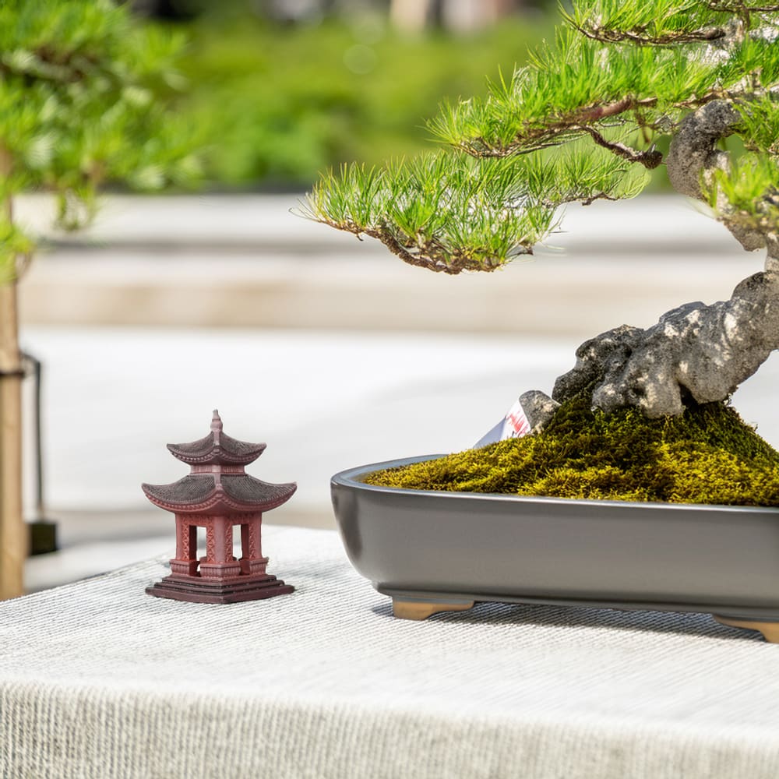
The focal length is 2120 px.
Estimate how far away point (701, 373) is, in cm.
110.8
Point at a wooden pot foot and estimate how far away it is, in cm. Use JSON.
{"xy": [426, 608], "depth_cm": 109.3}
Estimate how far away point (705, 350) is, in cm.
110.6
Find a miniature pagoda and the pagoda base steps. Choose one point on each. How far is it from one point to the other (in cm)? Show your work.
Miniature pagoda: at (219, 516), depth ~ 113.2 cm
Pagoda base steps: at (219, 589), depth ~ 113.3 cm
Offset across the image ~ 3.9 cm
Depth offset = 113.3 - 113.2 = 0.1 cm
Distance = sqrt(offset across the image**2 + depth offset**2) = sqrt(3.9**2 + 0.1**2) = 3.9 cm
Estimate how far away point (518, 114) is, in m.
1.053
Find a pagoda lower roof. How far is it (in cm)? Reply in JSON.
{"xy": [219, 492], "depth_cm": 111.7}
